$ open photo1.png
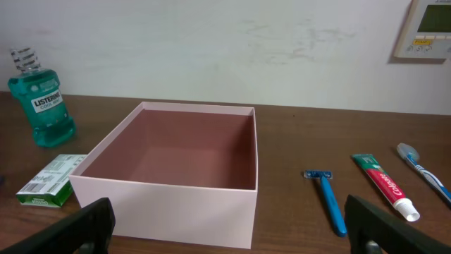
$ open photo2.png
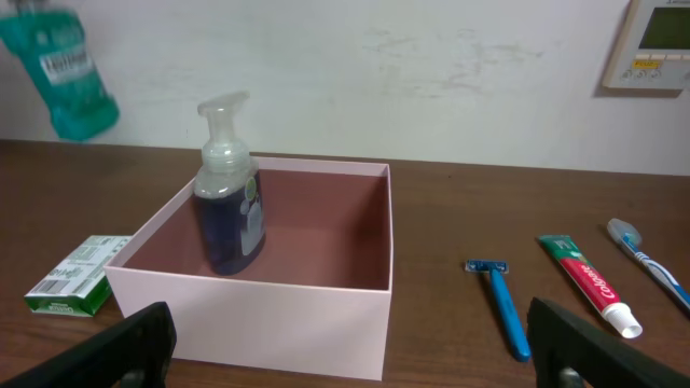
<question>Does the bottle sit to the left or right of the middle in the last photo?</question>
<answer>left</answer>
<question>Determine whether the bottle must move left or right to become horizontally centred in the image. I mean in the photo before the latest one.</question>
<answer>right</answer>
